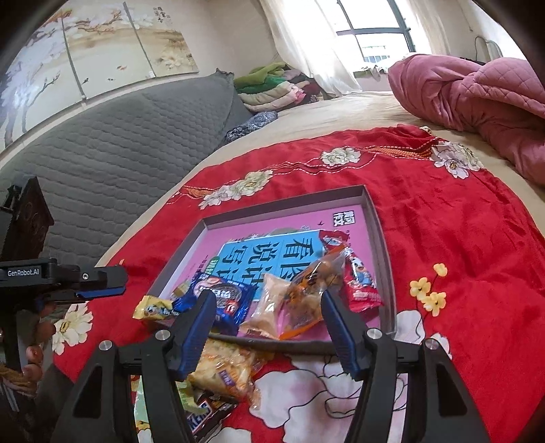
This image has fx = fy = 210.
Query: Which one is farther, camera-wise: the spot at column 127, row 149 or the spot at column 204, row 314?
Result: The spot at column 127, row 149
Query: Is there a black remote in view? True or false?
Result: False
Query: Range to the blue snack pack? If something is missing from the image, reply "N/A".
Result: 0.209 m
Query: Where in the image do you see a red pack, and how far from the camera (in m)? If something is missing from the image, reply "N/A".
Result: column 360, row 283, 0.165 m
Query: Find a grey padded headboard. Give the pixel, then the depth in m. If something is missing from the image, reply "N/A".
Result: column 119, row 142, 0.645 m
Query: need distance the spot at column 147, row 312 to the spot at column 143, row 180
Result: 0.746 m
